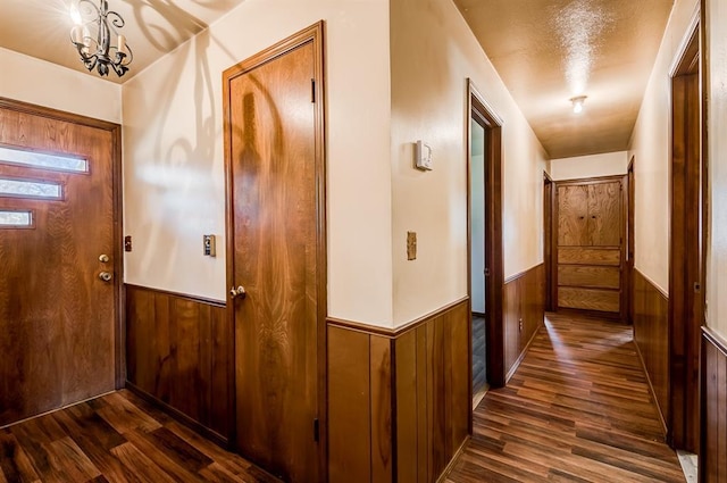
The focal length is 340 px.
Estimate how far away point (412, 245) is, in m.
1.491
